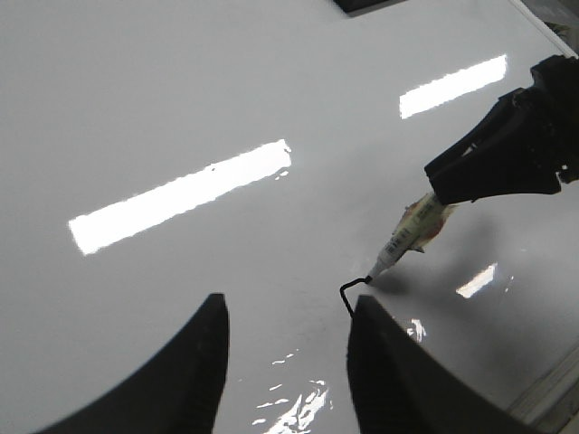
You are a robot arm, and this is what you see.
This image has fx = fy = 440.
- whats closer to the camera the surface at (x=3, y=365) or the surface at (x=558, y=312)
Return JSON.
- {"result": "surface at (x=3, y=365)"}
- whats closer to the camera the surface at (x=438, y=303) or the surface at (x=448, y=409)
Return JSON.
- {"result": "surface at (x=448, y=409)"}
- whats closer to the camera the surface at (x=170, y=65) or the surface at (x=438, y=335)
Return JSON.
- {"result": "surface at (x=438, y=335)"}
